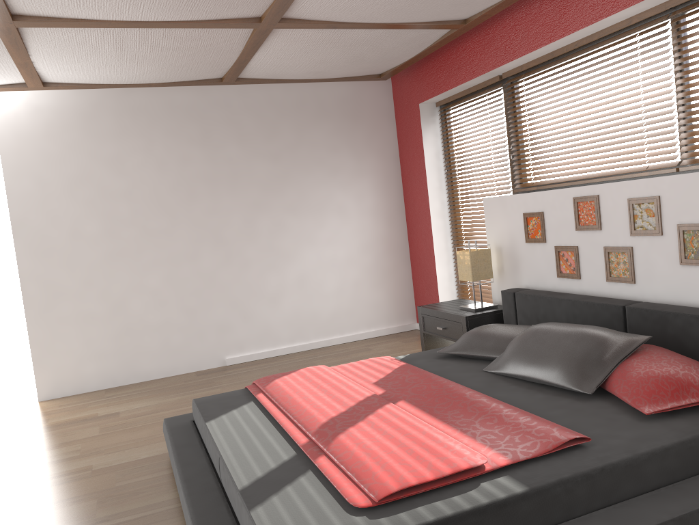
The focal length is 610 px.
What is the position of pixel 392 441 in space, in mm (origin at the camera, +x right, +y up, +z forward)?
(153, -644, 2176)

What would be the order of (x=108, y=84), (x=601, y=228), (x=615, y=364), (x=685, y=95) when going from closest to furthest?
(x=615, y=364) → (x=685, y=95) → (x=601, y=228) → (x=108, y=84)

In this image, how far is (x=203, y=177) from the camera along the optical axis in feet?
17.1

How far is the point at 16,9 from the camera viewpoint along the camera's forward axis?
9.91 ft

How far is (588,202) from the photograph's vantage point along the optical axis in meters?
3.50

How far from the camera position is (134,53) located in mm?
3754

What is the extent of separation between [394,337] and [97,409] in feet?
8.69

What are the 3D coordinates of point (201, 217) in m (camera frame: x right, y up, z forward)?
(-1.28, 0.39, 5.22)

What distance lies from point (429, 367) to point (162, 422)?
5.94 ft

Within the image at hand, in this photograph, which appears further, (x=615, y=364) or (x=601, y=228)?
(x=601, y=228)

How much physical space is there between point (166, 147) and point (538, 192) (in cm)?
306

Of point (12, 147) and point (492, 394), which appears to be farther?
point (12, 147)

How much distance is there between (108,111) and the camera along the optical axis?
493 cm

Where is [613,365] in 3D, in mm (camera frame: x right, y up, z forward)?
(1124, -438, 2580)

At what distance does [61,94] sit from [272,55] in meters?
1.84

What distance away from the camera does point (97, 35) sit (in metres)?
3.44

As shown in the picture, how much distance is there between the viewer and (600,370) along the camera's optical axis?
2572 millimetres

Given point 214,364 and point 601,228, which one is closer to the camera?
point 601,228

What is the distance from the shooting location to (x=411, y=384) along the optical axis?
2.93 m

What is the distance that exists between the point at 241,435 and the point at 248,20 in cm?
235

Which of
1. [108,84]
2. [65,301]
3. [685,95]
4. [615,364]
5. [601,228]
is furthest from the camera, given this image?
[65,301]

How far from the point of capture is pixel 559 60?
396 cm

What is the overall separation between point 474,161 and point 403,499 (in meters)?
3.65
